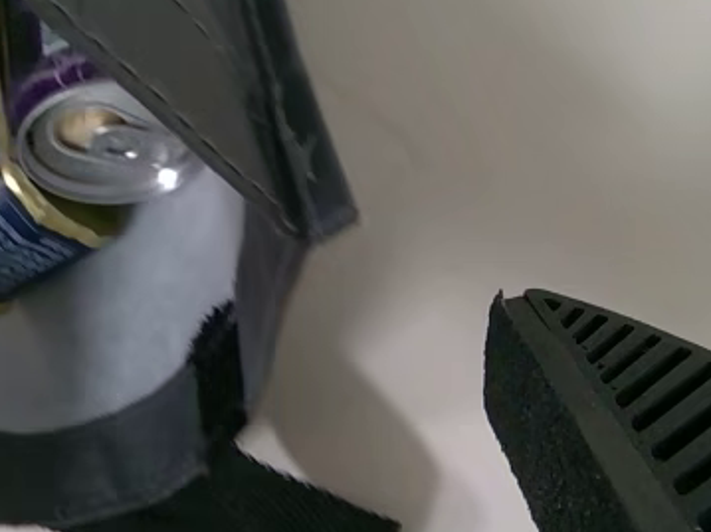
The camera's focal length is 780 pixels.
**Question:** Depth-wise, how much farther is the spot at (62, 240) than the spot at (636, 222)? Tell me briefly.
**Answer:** by 0.038 m

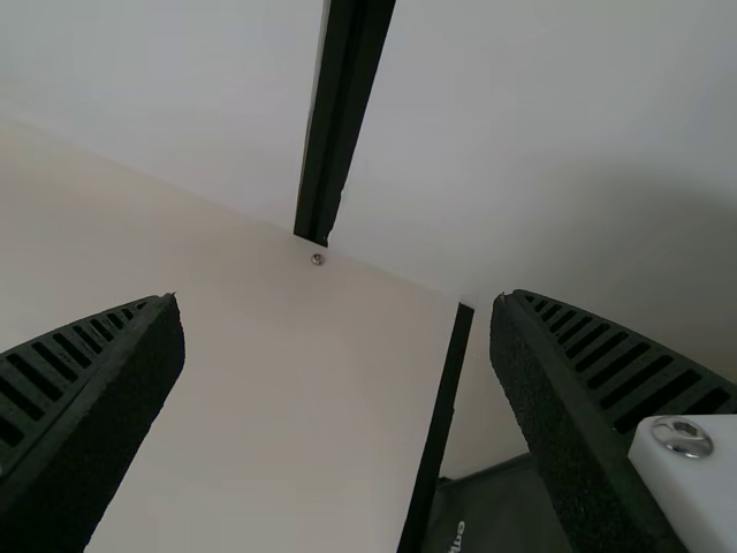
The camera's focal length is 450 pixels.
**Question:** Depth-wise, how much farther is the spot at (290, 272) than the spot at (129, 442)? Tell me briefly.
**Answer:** by 0.379 m

